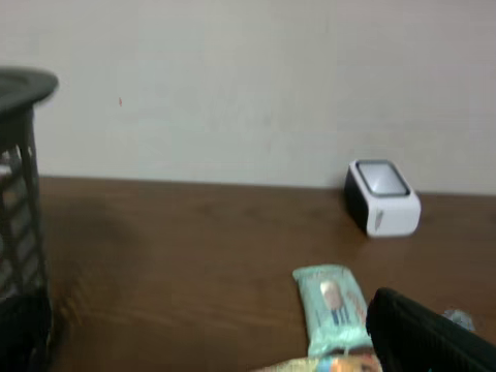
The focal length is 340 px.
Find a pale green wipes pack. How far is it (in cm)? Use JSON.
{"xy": [332, 296], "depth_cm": 38.6}
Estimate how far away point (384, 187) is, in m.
0.536
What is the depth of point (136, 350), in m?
0.357
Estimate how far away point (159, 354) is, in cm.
35.3
